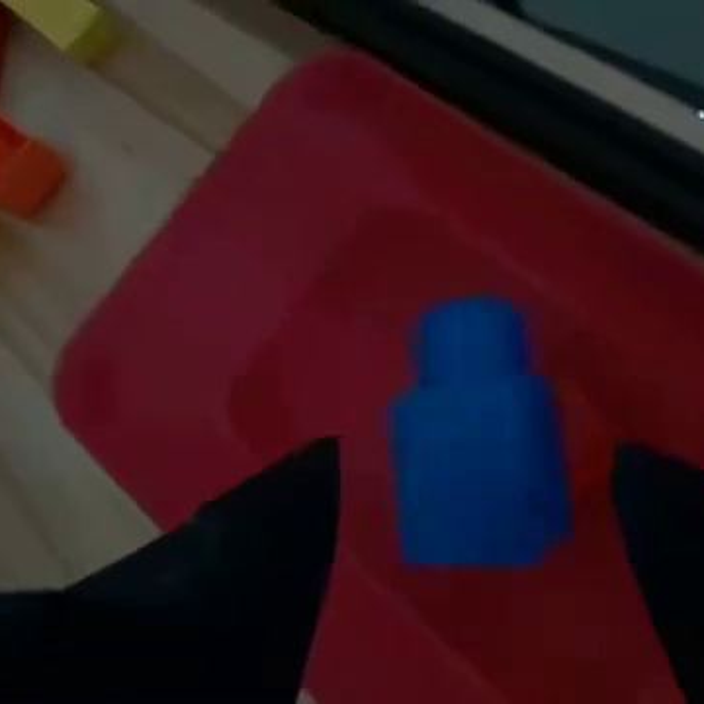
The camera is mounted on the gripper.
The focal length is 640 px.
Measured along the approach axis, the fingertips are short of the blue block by 0.02 m.
